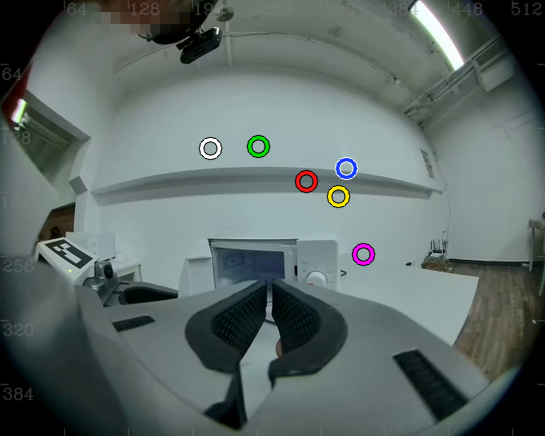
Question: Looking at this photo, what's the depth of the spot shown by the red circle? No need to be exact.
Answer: It's about 1104 mm away.

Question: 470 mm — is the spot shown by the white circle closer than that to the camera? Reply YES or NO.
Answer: NO

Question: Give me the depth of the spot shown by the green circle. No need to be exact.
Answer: The spot shown by the green circle sits about 924 mm away.

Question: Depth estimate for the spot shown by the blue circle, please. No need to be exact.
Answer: The spot shown by the blue circle sits about 1002 mm away.

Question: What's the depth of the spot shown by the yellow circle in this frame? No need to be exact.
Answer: It's roughly 1132 mm from the lens.

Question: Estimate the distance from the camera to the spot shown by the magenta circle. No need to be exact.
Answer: It's about 1111 mm away.

